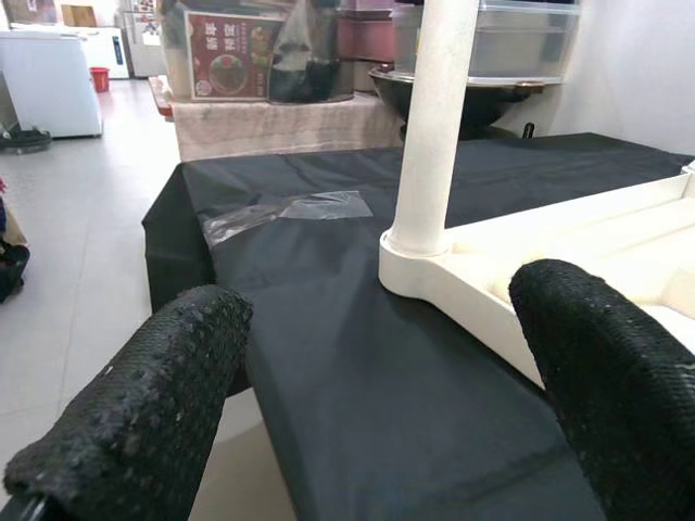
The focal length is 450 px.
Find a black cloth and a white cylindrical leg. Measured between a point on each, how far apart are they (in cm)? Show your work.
Black cloth: pixel (396, 420), depth ≈ 23.2 cm
White cylindrical leg: pixel (447, 32), depth ≈ 27.4 cm
Offset in the image plane ≈ 22.6 cm
Depth offset = 27.4 − 23.2 = 4.2 cm
Total distance = √(offset in the image plane² + depth offset²) = √(22.6² + 4.2²) = 23.0 cm
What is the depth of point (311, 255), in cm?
38.4
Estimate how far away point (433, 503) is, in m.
0.194
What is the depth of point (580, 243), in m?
0.375
